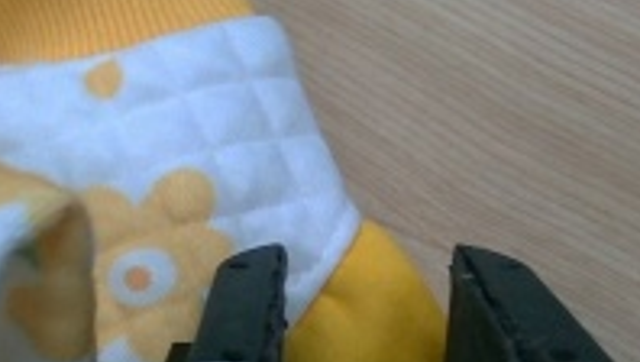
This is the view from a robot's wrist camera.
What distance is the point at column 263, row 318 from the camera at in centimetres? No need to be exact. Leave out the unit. 8
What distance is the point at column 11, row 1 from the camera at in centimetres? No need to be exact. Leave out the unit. 11
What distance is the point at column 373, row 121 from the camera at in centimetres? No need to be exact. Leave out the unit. 14
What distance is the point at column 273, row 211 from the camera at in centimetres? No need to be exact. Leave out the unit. 11
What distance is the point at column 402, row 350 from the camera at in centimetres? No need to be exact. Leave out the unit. 9
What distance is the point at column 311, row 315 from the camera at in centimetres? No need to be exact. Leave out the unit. 10
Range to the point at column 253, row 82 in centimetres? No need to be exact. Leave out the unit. 13
